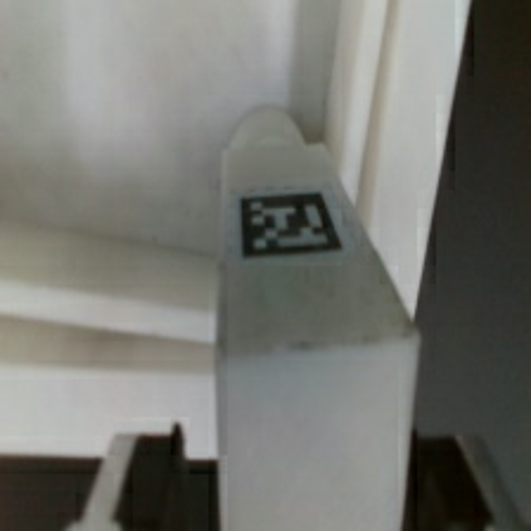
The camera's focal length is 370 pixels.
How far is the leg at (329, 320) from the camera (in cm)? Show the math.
Actual size: about 2.9 cm
Endpoints: (219, 320), (408, 320)
Apparent size = 408 - 219 = 189 px
Distance = focal length * actual size / apparent size = 370 * 2.9 / 189 = 5.7 cm
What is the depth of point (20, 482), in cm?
16.3
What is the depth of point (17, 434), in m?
0.123
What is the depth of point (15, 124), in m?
0.126
